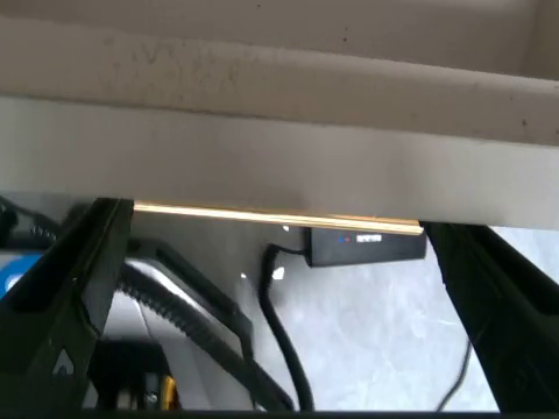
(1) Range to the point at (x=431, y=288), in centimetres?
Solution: 78.3 centimetres.
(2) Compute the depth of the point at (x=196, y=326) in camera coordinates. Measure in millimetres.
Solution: 423 millimetres.
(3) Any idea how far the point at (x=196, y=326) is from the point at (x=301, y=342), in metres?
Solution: 0.406 metres.
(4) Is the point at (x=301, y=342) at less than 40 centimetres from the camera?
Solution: No.
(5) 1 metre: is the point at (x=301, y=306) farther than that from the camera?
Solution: No.
